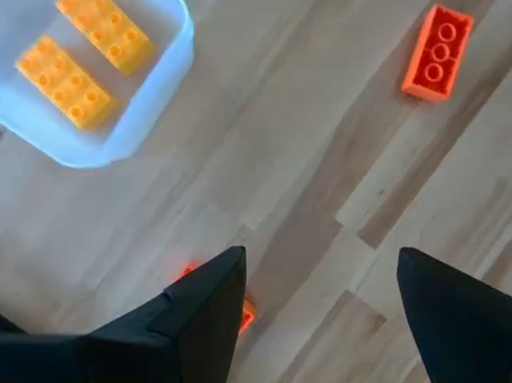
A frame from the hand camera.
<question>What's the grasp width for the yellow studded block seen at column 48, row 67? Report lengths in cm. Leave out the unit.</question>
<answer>3.1</answer>
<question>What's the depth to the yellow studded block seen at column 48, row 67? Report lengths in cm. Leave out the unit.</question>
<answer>26.3</answer>
